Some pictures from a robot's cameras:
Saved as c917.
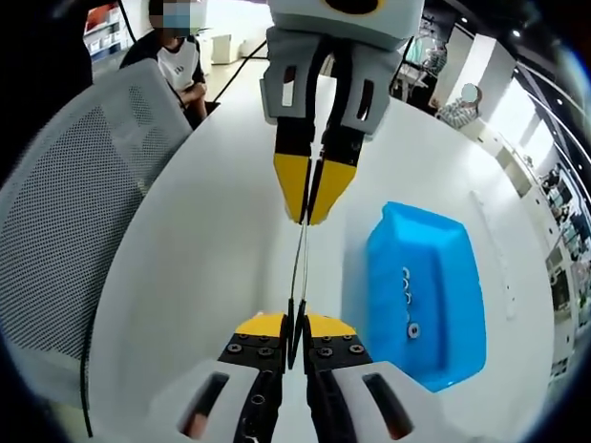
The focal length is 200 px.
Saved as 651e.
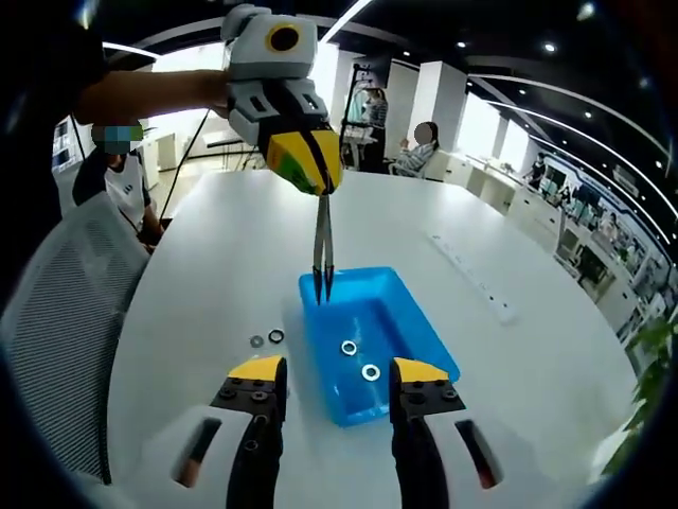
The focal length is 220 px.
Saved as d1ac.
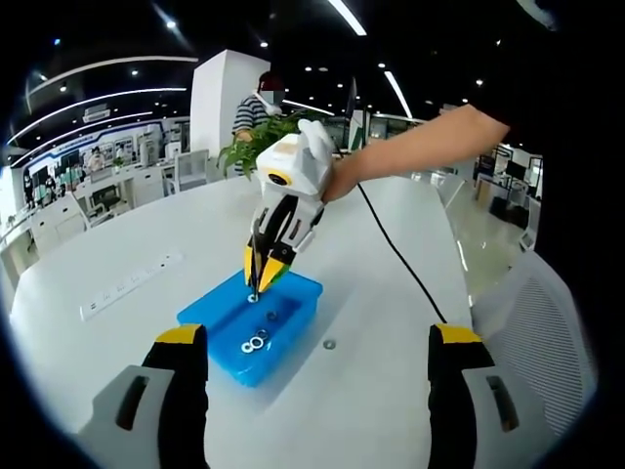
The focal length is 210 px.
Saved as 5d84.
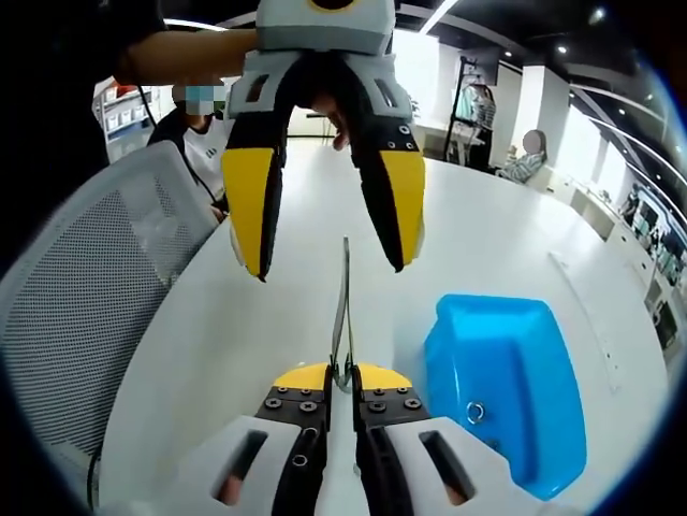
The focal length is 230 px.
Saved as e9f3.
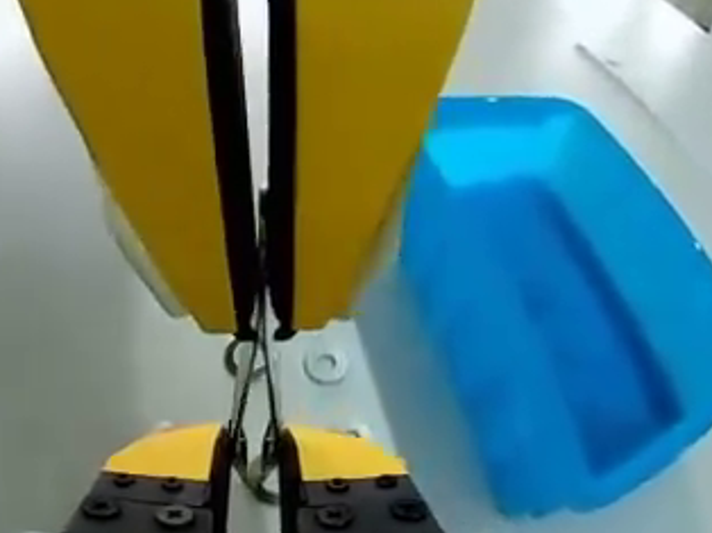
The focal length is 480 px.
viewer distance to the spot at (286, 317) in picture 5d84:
0.190 metres
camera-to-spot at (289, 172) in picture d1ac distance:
0.194 metres
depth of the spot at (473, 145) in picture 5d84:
1.801 metres
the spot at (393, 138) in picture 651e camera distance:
3.742 metres
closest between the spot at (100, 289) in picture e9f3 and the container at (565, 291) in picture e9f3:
The spot at (100, 289) in picture e9f3
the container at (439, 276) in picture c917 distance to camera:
0.189 metres
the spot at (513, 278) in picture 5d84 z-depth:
0.244 metres
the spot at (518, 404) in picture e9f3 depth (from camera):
0.133 metres
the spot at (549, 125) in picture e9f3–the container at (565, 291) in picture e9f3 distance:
0.085 metres
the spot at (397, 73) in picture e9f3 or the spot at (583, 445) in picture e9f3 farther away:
The spot at (583, 445) in picture e9f3
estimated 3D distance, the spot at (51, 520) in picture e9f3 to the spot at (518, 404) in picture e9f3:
0.147 metres
